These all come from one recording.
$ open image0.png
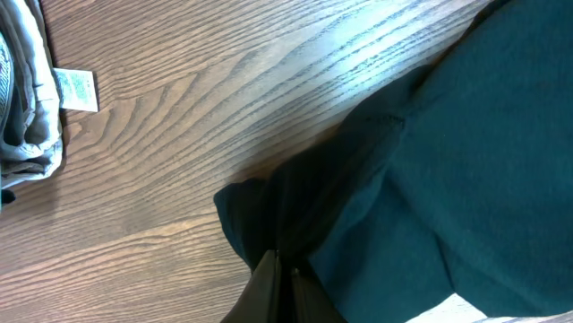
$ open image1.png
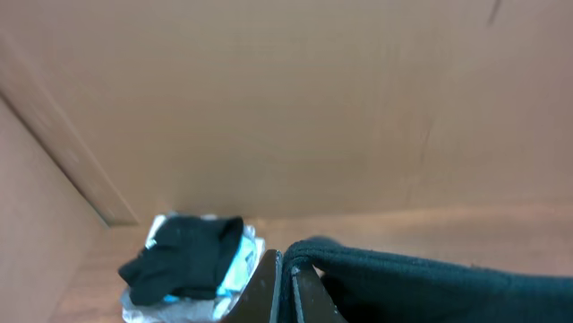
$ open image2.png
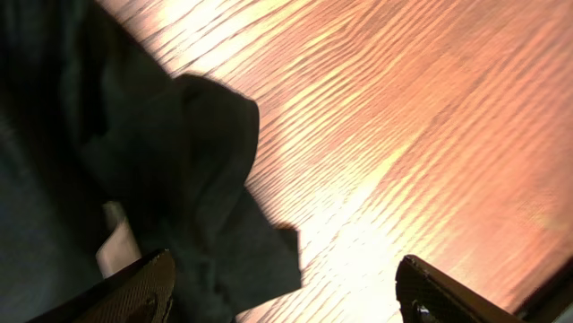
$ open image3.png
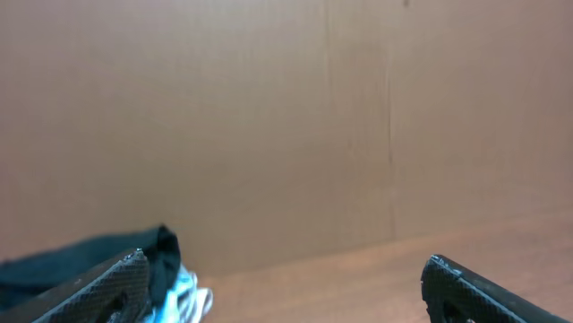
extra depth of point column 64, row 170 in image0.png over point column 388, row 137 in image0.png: 0.06 m
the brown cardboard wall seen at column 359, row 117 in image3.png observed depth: 0.63 m
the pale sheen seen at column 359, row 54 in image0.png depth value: 0.24 m
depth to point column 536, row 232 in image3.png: 0.66 m
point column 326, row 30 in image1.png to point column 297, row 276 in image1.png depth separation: 0.45 m
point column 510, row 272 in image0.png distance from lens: 0.23 m
